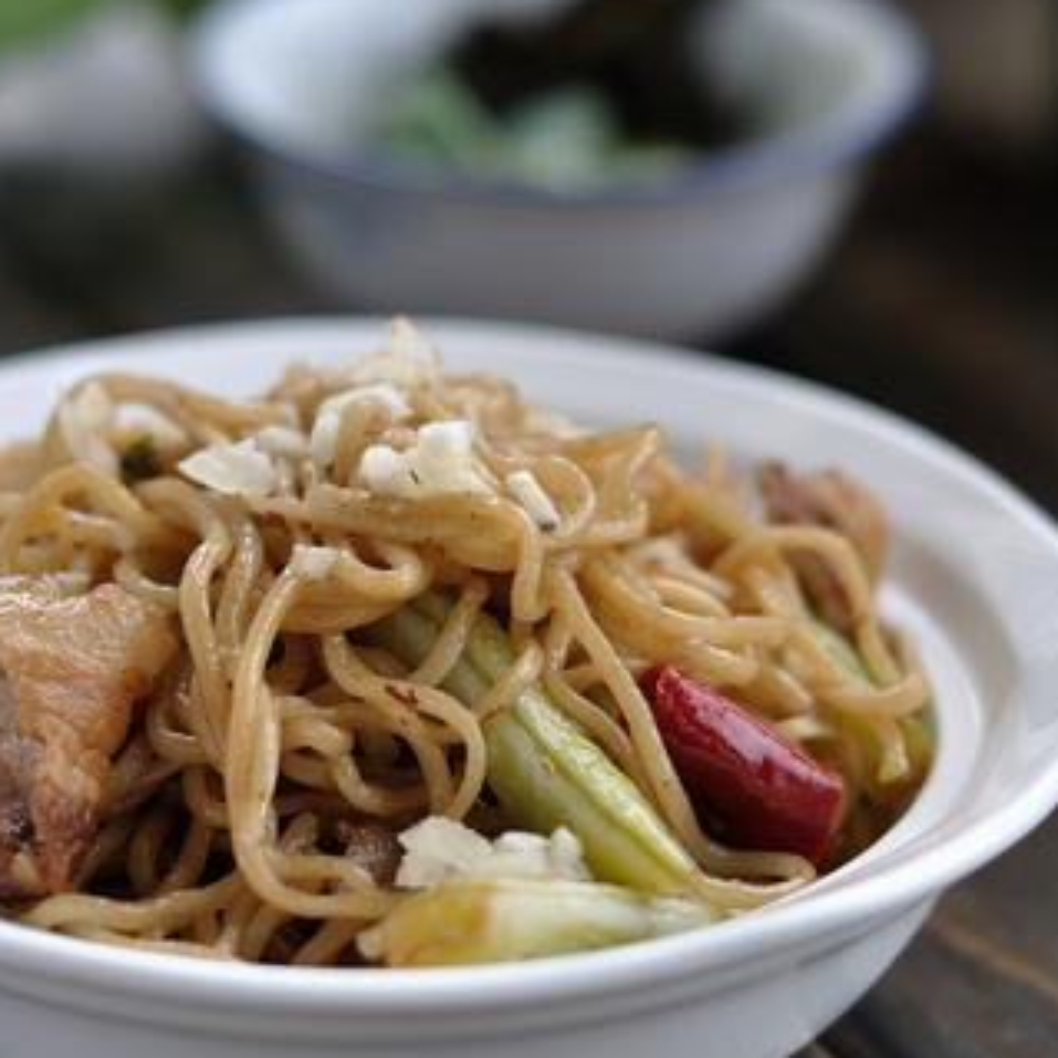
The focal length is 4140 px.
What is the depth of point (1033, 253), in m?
0.87
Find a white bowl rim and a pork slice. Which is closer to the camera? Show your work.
White bowl rim: pixel (578, 200), depth: about 76.4 cm
Pork slice: pixel (28, 727), depth: about 53.4 cm
Depths: 53.4 < 76.4
Closer: pork slice
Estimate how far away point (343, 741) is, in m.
0.54
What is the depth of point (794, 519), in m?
0.60
